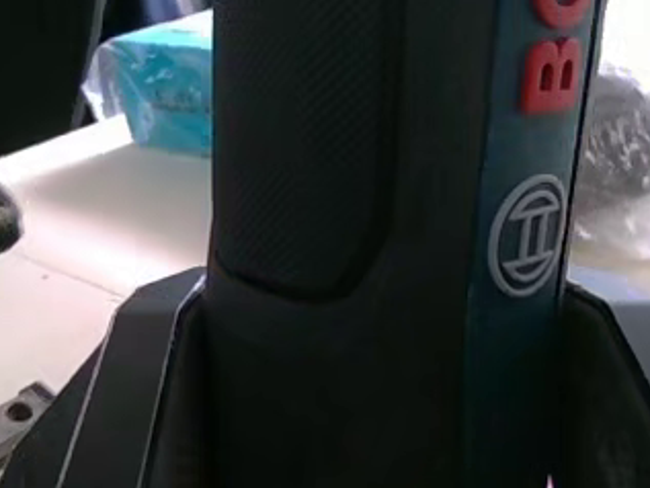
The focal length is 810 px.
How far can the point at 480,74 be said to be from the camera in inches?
2.48

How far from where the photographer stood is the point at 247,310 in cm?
7.5

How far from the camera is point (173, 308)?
7.8 centimetres

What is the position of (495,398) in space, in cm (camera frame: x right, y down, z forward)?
(1.5, 1.4, 7.3)

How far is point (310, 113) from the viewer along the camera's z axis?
6.7 cm

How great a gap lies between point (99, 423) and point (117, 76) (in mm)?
654

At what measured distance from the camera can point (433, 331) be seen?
6.9 cm

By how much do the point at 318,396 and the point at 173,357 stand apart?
1.4cm

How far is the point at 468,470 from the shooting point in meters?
0.074

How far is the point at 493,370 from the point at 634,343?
0.041 feet

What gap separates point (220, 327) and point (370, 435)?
0.018 meters

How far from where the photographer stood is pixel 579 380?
0.077 m

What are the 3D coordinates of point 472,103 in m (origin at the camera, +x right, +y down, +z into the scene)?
(0.012, -0.011, 0.064)

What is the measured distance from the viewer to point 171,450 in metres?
0.065

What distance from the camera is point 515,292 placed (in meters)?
0.071

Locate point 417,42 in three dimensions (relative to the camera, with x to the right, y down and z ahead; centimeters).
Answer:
(0.7, -1.6, 6.2)
